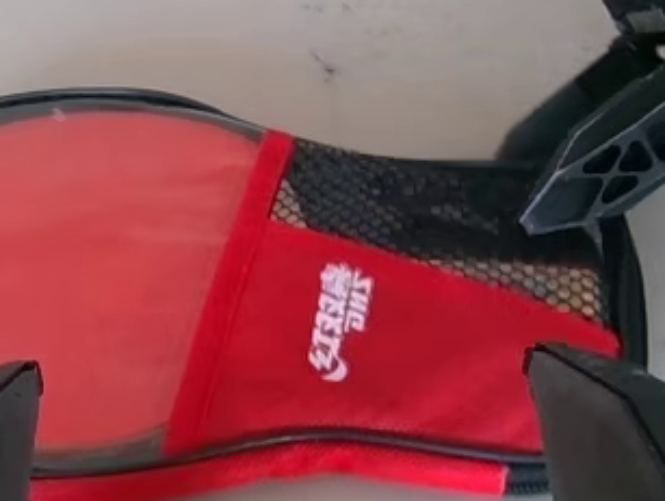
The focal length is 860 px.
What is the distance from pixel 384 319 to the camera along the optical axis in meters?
0.28

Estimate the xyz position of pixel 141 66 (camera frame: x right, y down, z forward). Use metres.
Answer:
(-0.092, -0.088, 0.415)

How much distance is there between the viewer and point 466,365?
0.27m

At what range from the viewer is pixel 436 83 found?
0.41m

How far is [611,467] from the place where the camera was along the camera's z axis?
9.9 cm

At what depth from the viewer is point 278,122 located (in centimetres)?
38.5

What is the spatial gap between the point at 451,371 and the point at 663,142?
10.0 centimetres

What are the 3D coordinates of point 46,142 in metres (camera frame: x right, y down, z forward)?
(-0.114, -0.044, 0.338)

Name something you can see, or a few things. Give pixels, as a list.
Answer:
- mesh pocket (438,217)

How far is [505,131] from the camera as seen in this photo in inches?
15.10

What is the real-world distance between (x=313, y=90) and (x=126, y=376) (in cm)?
18.6

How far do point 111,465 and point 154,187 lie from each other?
11.7 centimetres

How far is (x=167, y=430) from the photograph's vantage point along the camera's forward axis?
254 mm

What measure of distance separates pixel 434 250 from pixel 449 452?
0.08m

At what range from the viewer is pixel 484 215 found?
31.3 cm
